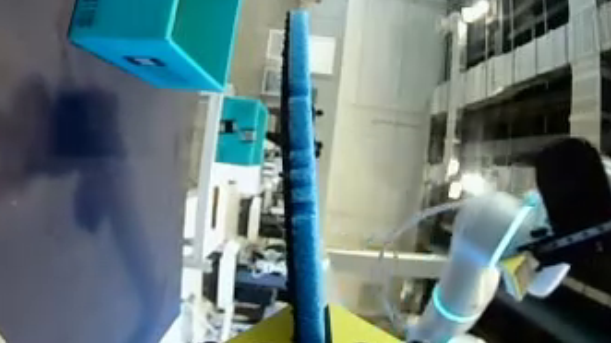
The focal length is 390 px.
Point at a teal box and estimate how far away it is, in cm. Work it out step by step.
Pixel: (242, 115)
Edge pixels: (238, 165), (247, 99)
Span in the image = sqrt((247 - 238)^2 + (165 - 99)^2) = 67 px
Real span: about 28.1 cm
Depth = focal length * real span / span in the image = 390 * 28.1 / 67 = 163.6 cm
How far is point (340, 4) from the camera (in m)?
7.239
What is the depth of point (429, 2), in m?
7.548
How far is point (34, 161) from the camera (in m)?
0.360
